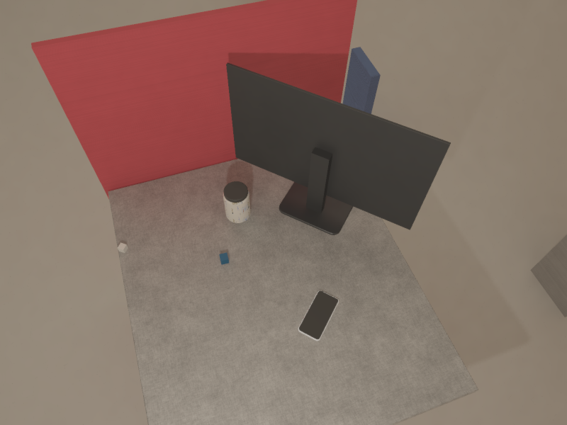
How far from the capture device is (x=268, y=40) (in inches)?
50.92

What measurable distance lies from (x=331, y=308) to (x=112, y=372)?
1159 mm

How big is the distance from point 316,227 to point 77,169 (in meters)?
1.712

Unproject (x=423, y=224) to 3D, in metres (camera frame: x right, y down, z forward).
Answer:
(0.742, 0.062, 2.415)

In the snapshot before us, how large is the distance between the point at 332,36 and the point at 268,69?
0.694ft

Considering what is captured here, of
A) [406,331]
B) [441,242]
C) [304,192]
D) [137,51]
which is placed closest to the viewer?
[137,51]

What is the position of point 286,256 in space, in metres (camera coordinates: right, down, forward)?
(0.010, 0.136, 1.421)

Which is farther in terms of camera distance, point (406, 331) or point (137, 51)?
point (406, 331)

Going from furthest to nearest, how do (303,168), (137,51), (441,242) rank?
(441,242) > (303,168) > (137,51)

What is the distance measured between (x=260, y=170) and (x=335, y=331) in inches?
24.68

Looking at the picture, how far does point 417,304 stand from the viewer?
52.64 inches

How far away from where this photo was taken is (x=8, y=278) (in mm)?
2195

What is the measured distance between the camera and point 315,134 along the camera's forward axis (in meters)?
1.265

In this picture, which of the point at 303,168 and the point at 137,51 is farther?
the point at 303,168

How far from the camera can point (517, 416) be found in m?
1.889

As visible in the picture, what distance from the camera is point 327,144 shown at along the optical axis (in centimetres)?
127.5

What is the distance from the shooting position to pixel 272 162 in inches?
57.48

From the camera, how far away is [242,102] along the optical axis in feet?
4.297

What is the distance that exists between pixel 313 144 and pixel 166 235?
554 mm

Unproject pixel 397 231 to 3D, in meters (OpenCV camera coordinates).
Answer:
(0.596, 0.098, 2.387)

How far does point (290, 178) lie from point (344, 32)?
0.470 meters

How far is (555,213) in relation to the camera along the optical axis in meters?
2.469
